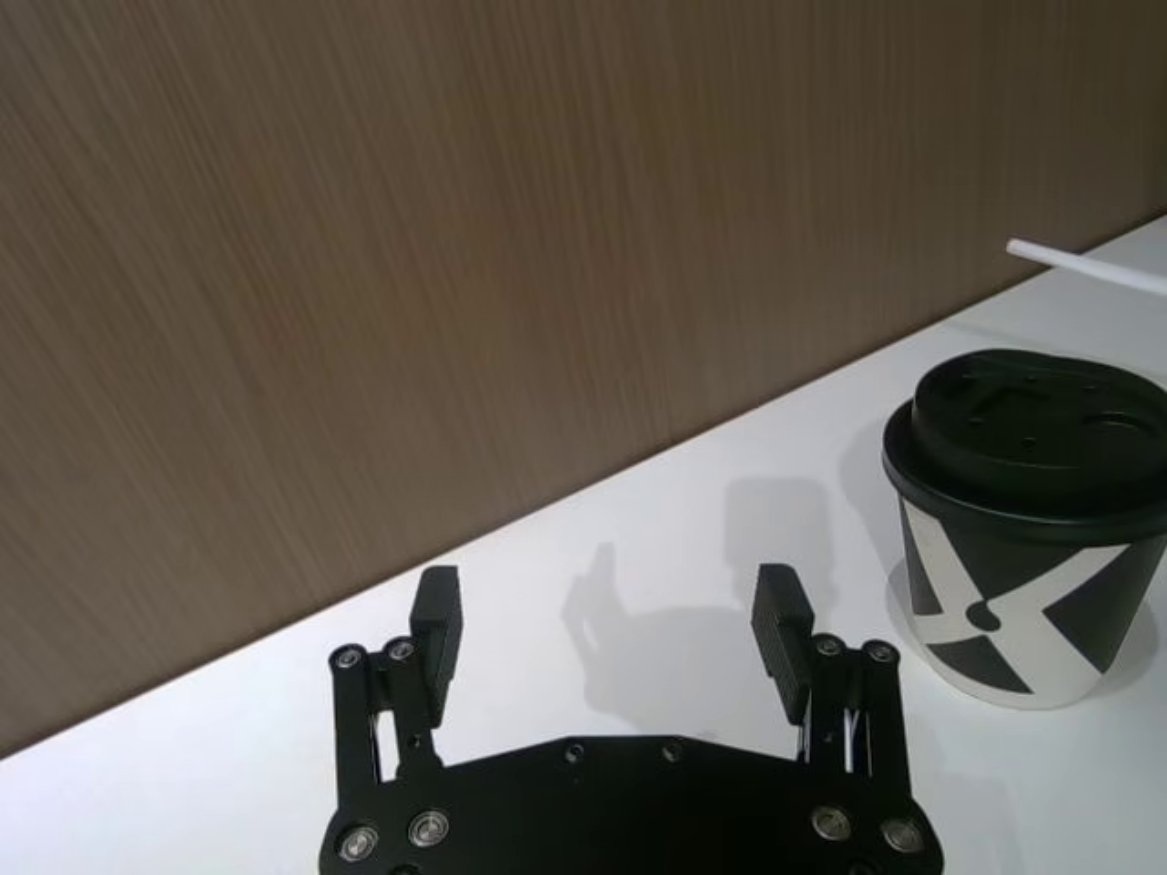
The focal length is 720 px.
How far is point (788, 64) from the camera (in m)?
0.391
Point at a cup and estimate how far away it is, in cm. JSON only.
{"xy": [1031, 527], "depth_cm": 20.0}
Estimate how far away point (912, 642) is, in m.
0.287
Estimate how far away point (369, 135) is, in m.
0.312
